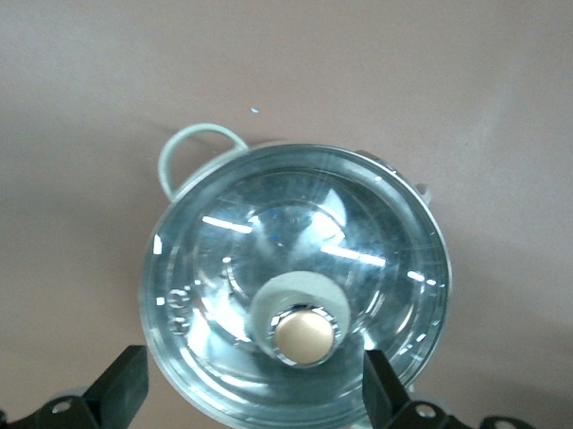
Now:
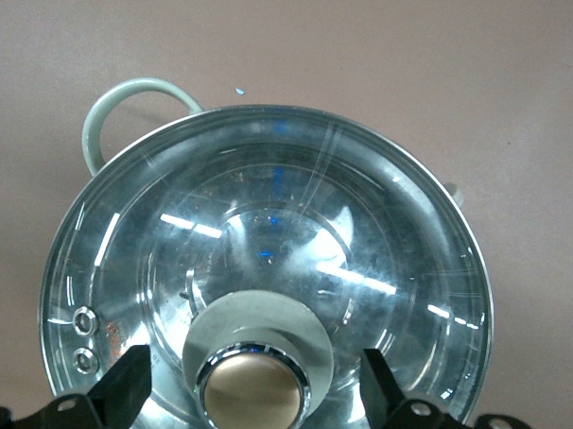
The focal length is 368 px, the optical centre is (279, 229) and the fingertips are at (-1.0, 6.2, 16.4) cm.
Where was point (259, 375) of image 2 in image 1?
[307, 323]
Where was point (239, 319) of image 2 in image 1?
[288, 290]
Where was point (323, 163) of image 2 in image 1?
[324, 173]
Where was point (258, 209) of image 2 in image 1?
[275, 207]
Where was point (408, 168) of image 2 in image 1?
[388, 178]
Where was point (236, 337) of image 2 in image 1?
[289, 302]
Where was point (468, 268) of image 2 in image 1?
[434, 243]
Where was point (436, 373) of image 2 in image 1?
[414, 320]
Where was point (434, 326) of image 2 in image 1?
[412, 287]
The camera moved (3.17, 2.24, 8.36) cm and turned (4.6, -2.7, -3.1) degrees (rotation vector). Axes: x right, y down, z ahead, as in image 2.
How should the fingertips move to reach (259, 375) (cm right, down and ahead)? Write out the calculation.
In image 1: (307, 323)
Lens distortion: small
Without the rotation = (307, 323) rotated by (-4.6, 2.7, 3.1) degrees = (319, 358)
Shift in x = 319 − 259 = 60 px
Pixels from centre = 319 − 279 = 40 px
Depth = (focal length × move right − pixels from centre × move ahead) / shift = (368 × 3.17 − 40 × 8.36) / 60 = (1166.56 − 334.4) / 60 = 832.16 / 60 = 13.9 cm
Right of the camera = (x − centre x) × depth / focal length = (259 − 279) × 13.9 / 368 = -0.8 cm
Down from the camera = (y − centre y) × depth / focal length = (375 − 229) × 13.9 / 368 = 5.5 cm
Offset = (right, down, depth) − fingertips = (-0.8, 5.5, 13.9) − (-1.0, 6.2, 16.4) = (0.2, -0.7, -2.5) cm
Between the fingers? yes
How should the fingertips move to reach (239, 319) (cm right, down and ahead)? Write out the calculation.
In image 1: (288, 290)
Lens distortion: small
Without the rotation = (288, 290) rotated by (-4.6, 2.7, 3.1) degrees = (301, 322)
Shift in x = 301 − 239 = 62 px
Pixels from centre = 301 − 279 = 22 px
Depth = (focal length × move right − pixels from centre × move ahead) / shift = (368 × 3.17 − 22 × 8.36) / 62 = (1166.56 − 183.92) / 62 = 982.64 / 62 = 15.8 cm
Right of the camera = (x − centre x) × depth / focal length = (239 − 279) × 15.8 / 368 = -1.7 cm
Down from the camera = (y − centre y) × depth / focal length = (319 − 229) × 15.8 / 368 = 3.9 cm
Offset = (right, down, depth) − fingertips = (-1.7, 3.9, 15.8) − (-1.0, 6.2, 16.4) = (-0.7, -2.3, -0.6) cm
Between the fingers? no
